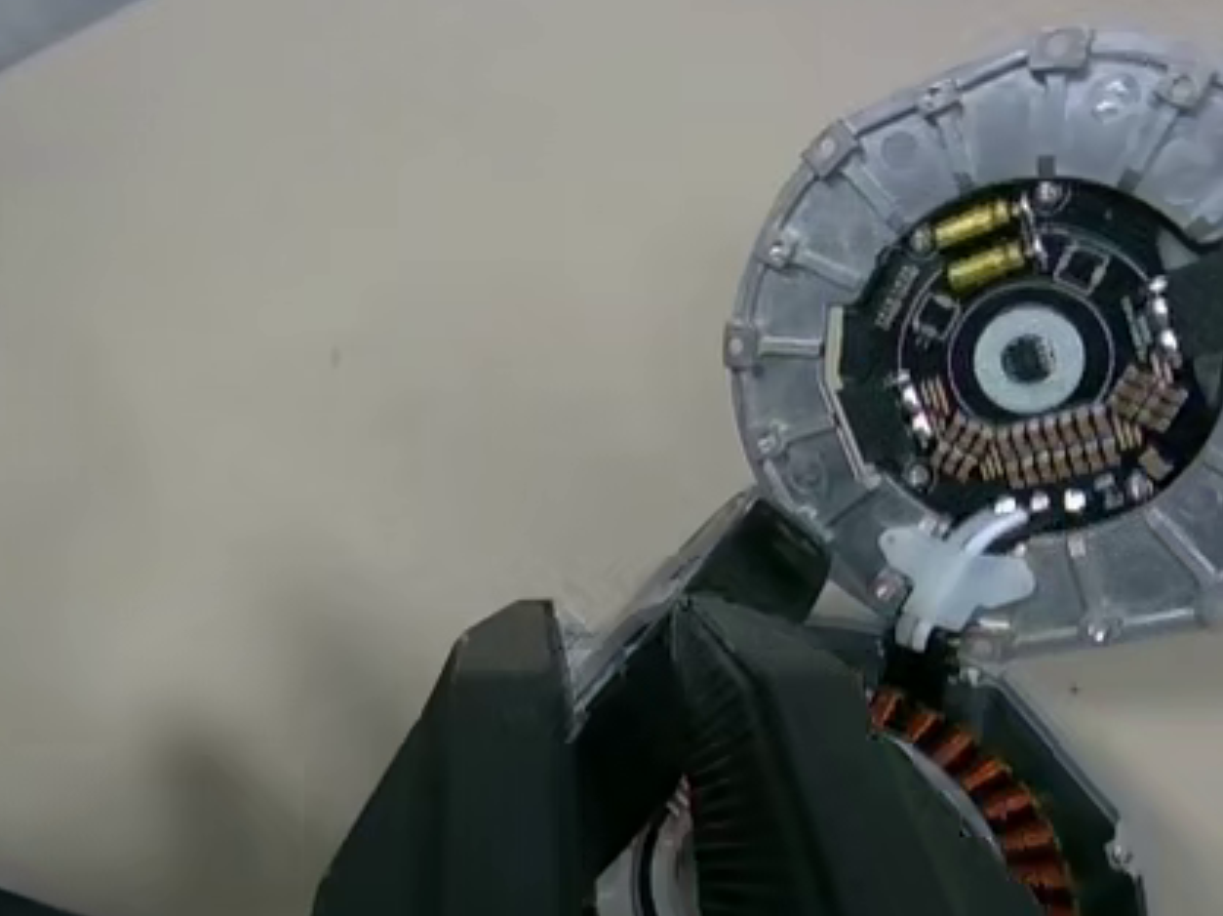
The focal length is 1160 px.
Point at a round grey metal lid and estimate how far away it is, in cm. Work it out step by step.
Pixel: (1072, 326)
Edges: (959, 67), (1186, 625)
Size in pixels = sqrt((1186 - 959)**2 + (625 - 67)**2) = 602 px
True size ~ 8.6 cm
Depth = focal length * true size / size in pixels = 1160 * 8.6 / 602 = 16.6 cm
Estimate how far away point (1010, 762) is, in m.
0.18
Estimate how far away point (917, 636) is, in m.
0.18
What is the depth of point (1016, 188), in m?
0.17
